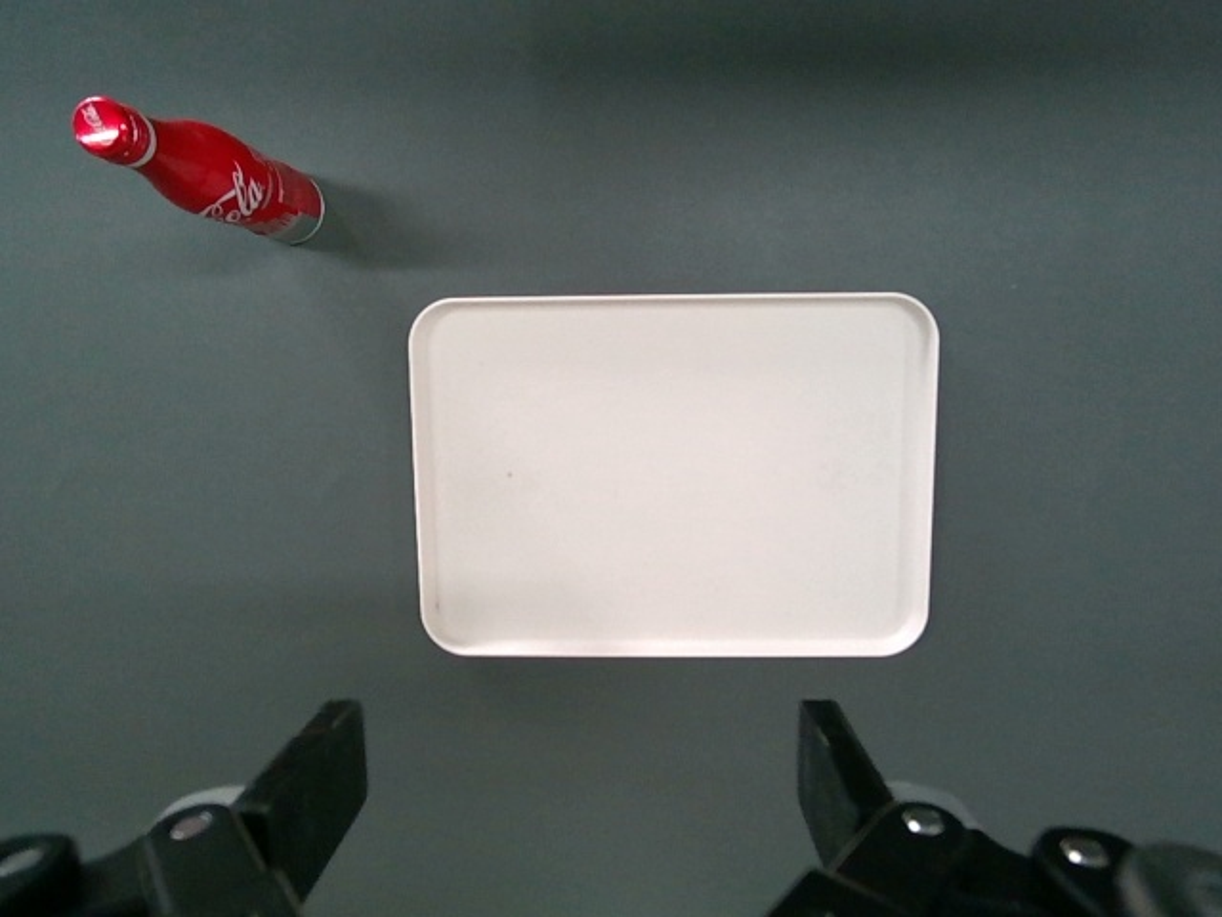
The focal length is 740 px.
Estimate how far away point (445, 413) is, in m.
0.540
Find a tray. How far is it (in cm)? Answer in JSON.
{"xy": [659, 476], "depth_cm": 54.2}
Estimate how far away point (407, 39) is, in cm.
51.6
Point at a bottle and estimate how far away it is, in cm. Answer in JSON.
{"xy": [197, 163], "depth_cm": 39.9}
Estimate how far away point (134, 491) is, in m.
0.555
